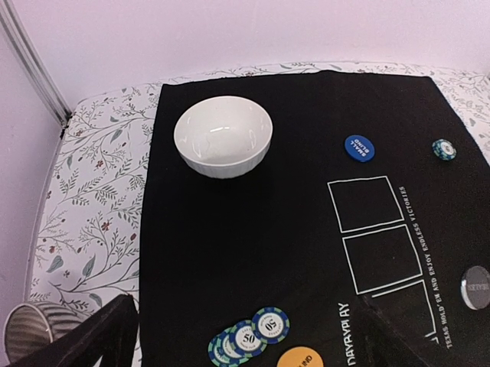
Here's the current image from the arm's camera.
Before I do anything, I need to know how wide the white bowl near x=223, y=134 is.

Roughly 11.8cm

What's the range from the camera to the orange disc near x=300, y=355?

Roughly 22.1cm

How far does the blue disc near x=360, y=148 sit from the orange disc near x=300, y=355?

Roughly 28.9cm

